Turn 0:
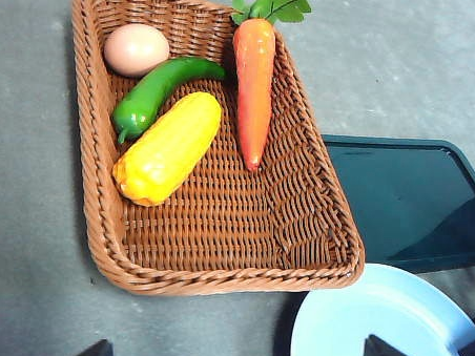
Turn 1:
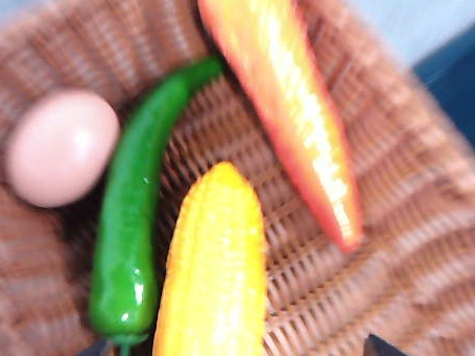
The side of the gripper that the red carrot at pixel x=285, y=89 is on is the right.
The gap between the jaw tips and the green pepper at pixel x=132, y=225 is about 11.0 cm.
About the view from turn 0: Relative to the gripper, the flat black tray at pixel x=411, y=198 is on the right.
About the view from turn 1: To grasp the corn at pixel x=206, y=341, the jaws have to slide left.
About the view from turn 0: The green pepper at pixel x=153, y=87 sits 31.7 cm from the gripper's fingertips.
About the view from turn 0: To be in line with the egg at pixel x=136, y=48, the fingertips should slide 8.8 cm left.
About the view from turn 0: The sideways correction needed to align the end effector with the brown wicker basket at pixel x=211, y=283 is 1.8 cm left.
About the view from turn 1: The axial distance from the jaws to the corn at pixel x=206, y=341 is 5.3 cm.
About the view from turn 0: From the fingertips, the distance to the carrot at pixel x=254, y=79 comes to 34.8 cm.
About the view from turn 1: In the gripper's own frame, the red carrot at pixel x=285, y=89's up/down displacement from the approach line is 5.8 cm up.
